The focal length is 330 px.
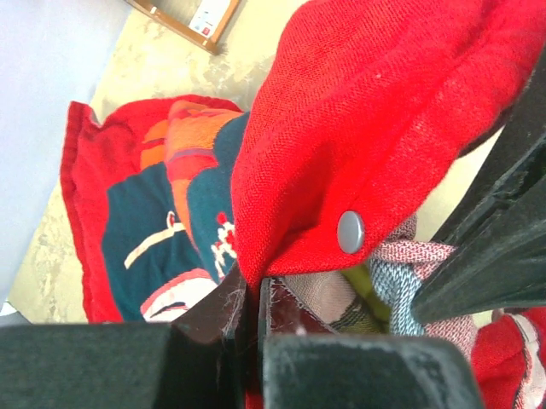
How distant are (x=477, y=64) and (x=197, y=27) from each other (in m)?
0.469

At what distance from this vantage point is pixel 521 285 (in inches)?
4.13

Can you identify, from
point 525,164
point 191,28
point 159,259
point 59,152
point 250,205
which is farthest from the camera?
point 59,152

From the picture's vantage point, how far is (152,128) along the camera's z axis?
0.464 metres

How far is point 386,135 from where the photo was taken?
107 mm

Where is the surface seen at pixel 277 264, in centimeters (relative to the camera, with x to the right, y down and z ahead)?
(0.0, 2.0, 11.5)

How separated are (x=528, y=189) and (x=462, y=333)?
0.201 ft

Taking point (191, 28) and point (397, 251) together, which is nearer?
point (397, 251)

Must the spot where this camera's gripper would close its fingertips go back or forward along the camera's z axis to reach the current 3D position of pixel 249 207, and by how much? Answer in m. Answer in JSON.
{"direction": "back", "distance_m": 0.038}

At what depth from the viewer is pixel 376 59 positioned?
10.6 centimetres

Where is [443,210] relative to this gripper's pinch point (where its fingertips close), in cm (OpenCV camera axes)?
(21.3, -2.1, 25.8)

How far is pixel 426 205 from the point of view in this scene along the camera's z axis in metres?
0.411

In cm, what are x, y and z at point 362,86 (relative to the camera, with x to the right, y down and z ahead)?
(2.6, -3.8, 10.3)

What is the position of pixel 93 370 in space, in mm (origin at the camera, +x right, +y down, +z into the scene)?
(-17, 15, 30)

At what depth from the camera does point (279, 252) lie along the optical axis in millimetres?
117

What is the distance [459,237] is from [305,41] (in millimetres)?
85

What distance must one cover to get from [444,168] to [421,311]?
0.049m

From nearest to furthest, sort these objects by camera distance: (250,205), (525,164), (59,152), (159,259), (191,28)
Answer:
(525,164), (250,205), (159,259), (191,28), (59,152)

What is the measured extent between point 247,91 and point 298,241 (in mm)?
405

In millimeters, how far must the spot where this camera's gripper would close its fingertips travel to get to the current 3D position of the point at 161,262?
305

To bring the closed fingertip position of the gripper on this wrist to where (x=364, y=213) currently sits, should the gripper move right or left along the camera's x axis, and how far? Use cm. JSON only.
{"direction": "right", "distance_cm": 3.7}

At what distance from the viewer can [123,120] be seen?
477 mm

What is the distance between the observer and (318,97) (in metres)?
0.111

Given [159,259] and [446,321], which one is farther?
[159,259]

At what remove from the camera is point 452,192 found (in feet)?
1.321

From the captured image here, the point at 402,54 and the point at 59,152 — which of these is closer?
the point at 402,54

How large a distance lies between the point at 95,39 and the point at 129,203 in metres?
0.291
